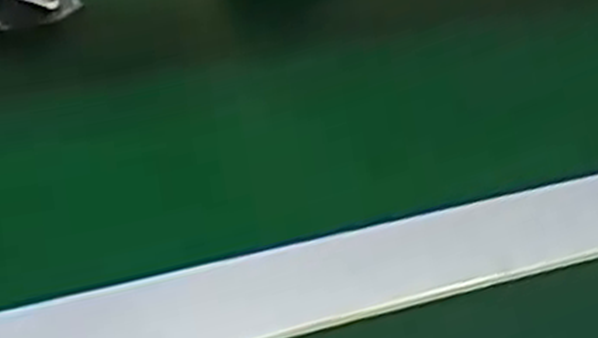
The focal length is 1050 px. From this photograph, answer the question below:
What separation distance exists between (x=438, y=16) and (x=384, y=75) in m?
0.093

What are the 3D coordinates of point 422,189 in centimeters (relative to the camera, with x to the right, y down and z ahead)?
(14.1, 2.3, 120.2)

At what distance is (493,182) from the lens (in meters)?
1.138

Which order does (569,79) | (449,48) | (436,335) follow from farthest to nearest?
1. (449,48)
2. (569,79)
3. (436,335)

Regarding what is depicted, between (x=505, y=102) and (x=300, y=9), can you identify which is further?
(x=300, y=9)

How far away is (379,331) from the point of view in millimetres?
747

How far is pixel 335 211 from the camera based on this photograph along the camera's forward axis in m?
1.271

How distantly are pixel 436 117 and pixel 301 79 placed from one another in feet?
0.615

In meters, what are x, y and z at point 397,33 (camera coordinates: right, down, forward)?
(0.114, -0.157, 1.228)

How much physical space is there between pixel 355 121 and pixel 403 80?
0.079 m

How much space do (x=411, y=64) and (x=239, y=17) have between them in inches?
9.66

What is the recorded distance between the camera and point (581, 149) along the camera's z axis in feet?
3.465

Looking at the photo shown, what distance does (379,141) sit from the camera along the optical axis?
4.071 ft

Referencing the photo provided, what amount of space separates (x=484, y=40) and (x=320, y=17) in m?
0.221

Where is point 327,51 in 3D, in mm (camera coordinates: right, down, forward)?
(34, -142, 1280)

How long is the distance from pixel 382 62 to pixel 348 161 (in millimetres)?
124

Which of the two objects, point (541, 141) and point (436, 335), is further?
point (541, 141)

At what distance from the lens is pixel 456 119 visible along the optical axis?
3.848ft

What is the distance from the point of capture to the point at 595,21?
1.055 metres

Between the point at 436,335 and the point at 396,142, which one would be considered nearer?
the point at 436,335

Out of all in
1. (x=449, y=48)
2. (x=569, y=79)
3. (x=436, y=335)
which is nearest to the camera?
(x=436, y=335)

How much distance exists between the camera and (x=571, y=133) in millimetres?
1065

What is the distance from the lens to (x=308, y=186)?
1.285 meters
